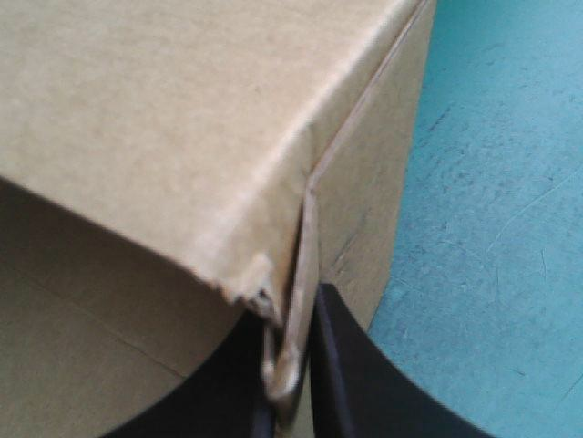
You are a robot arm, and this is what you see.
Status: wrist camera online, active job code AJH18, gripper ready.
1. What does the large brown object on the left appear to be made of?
Cardboard
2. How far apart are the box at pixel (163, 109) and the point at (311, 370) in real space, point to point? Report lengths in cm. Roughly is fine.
7
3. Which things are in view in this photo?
A cardboard box, a scratched blue-green surface and dark gripper fingers
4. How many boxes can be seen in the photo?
One
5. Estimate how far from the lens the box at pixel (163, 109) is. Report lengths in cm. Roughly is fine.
10
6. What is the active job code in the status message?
AJH18
